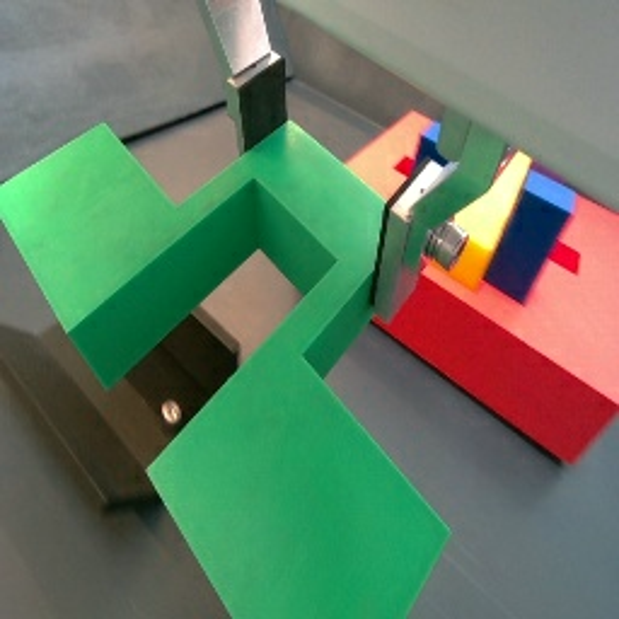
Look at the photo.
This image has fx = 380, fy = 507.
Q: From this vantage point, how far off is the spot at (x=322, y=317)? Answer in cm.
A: Roughly 12.4 centimetres from the viewpoint.
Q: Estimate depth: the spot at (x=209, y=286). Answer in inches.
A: Maybe 6.2 inches.
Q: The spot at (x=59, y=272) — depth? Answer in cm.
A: That's 12.8 centimetres.
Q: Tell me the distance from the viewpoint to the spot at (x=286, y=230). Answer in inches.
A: Estimated at 6.0 inches.
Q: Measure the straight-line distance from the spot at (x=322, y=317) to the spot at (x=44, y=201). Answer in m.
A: I'd say 0.111 metres.
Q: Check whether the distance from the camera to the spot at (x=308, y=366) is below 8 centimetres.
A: no
